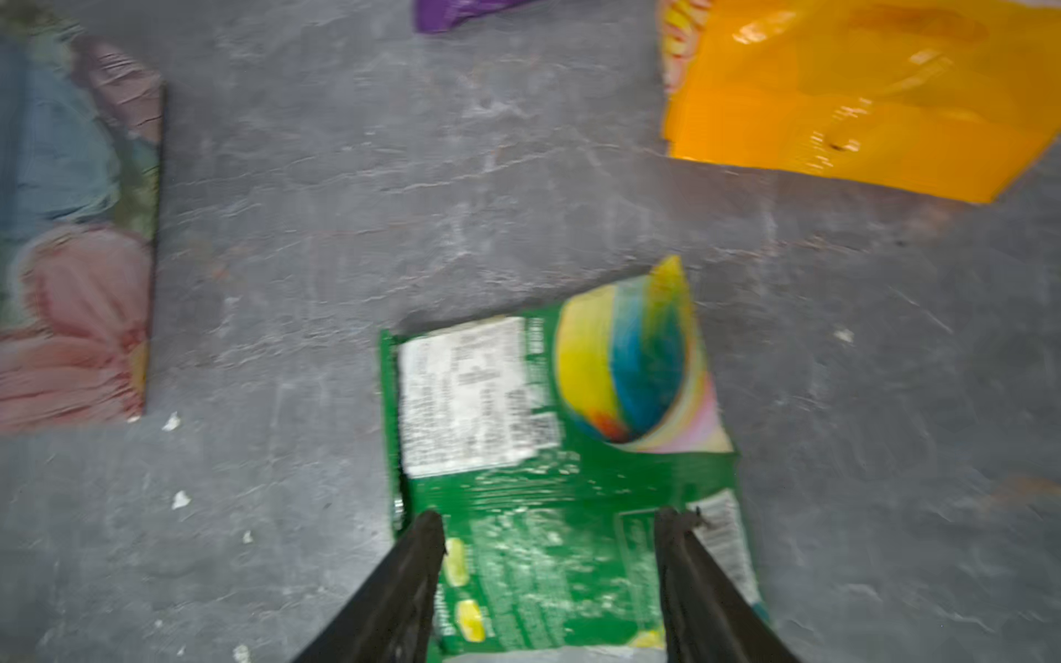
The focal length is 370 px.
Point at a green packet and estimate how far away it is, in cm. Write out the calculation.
Location: (554, 429)
Edges: (392, 523), (727, 436)
Size in pixels = √((727 − 392)² + (523 − 436)²) = 346 px
Actual size ≈ 13.8 cm
Depth = focal length × actual size / size in pixels = 370 × 13.8 / 346 = 14.8 cm
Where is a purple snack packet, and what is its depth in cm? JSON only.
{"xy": [432, 21], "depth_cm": 20.5}
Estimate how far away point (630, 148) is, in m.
0.181
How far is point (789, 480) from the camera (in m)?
0.150
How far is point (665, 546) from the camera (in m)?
0.079
